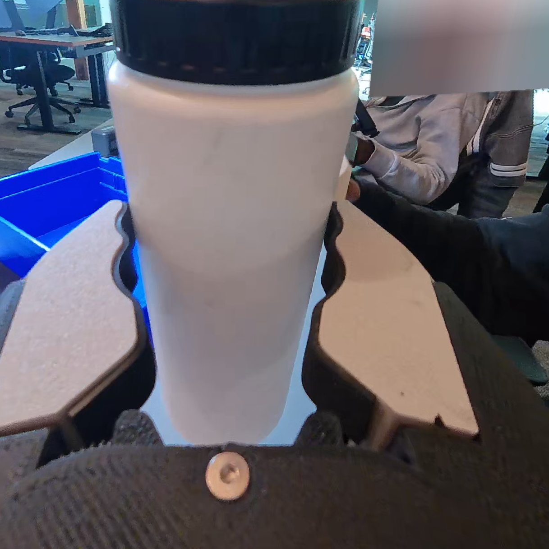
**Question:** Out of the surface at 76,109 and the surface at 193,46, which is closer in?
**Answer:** the surface at 193,46

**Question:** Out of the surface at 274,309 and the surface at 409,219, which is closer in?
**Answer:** the surface at 274,309

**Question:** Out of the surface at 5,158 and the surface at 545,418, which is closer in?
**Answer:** the surface at 545,418

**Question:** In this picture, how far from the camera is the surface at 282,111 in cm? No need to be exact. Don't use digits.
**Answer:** eight centimetres

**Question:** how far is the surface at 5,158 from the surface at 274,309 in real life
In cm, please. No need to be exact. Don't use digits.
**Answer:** three hundred eleven centimetres

